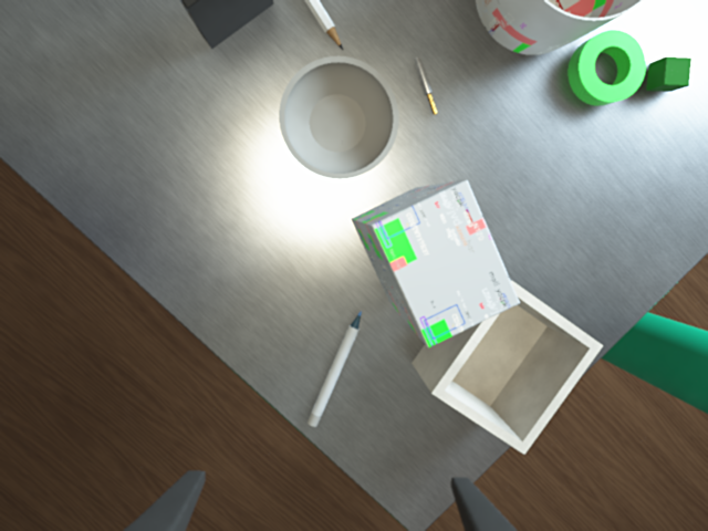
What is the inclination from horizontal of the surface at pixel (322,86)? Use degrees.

41

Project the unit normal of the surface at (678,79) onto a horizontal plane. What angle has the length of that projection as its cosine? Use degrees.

89

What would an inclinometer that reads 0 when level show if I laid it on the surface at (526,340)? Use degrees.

0

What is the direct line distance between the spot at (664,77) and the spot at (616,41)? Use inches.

2.0

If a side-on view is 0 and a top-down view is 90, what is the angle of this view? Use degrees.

82

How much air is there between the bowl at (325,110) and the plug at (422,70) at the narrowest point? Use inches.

1.4

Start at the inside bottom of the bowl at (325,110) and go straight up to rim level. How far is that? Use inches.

1.0

